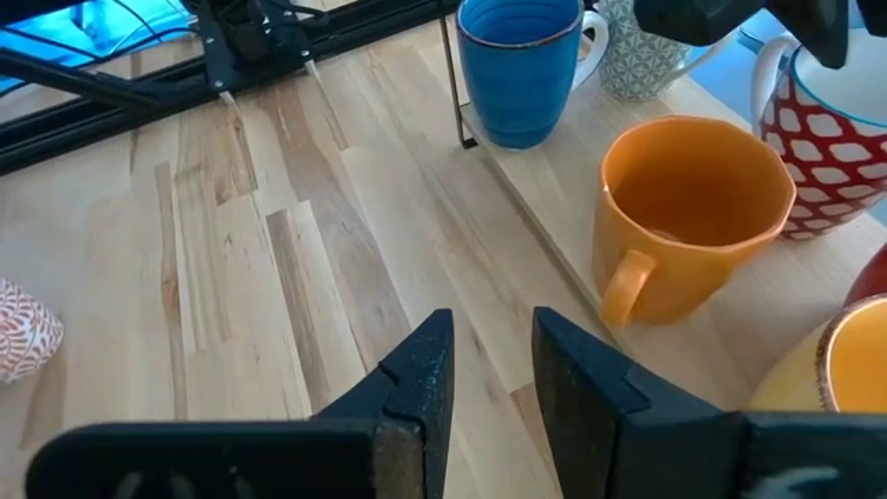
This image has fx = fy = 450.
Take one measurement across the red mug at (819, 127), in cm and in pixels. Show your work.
Physical size ≈ 9.9 cm
Endpoints: (819, 64), (819, 234)
Size in pixels = 234 - 64 = 170 px
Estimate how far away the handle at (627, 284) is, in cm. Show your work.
Physical size ≈ 3.9 cm
Endpoints: (607, 326), (642, 253)
Size in pixels = √((642 - 607)² + (326 - 253)²) = 81 px
Distance from the camera = focal length × physical size / size in pixels = 450 × 3.9 / 81 = 21.7 cm
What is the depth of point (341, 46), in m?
0.564
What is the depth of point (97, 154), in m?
0.517
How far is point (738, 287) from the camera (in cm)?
28.5
